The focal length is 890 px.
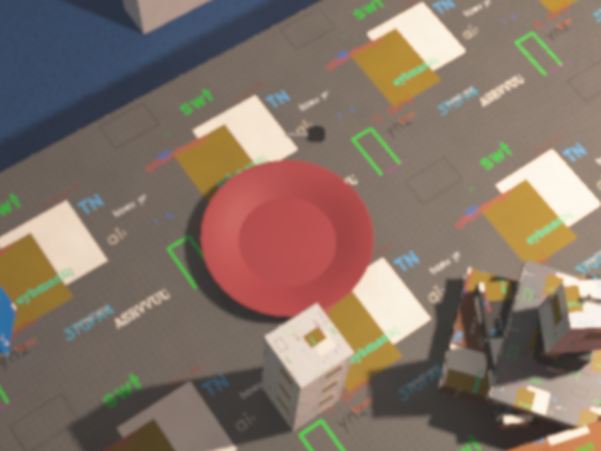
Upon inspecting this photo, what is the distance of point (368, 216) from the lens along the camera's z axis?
3.938ft

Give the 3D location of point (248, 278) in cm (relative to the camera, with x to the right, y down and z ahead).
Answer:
(-6.8, 7.0, 116.6)

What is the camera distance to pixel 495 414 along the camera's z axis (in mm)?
1077

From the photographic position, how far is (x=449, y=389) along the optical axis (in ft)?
3.613

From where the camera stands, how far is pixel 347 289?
3.785 ft

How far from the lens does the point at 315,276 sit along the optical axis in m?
1.176

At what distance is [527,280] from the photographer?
1.115 meters

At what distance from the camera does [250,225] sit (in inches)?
47.45

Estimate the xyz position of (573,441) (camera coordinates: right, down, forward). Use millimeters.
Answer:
(257, 202, 817)

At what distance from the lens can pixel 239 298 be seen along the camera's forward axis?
114.1 cm

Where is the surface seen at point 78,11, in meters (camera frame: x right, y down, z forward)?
(-0.547, -0.524, 2.279)

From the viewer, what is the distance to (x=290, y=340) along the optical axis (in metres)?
0.933
